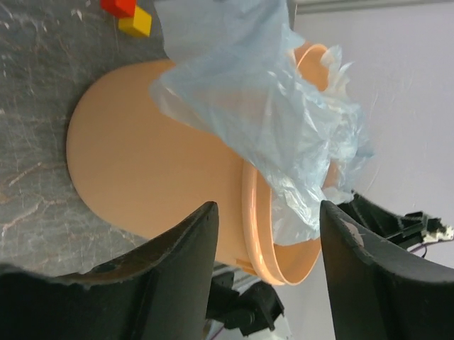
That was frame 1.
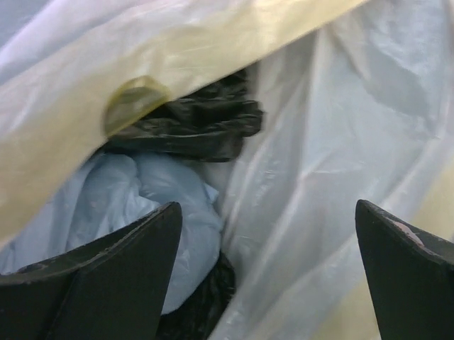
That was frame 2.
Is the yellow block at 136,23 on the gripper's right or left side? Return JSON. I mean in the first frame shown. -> {"answer": "left"}
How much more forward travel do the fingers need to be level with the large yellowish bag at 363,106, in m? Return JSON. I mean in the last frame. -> {"answer_m": 0.087}
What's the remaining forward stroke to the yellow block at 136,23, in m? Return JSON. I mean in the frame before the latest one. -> {"answer_m": 0.281}
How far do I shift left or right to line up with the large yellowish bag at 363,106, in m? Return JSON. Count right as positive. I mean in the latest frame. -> {"right_m": 0.066}
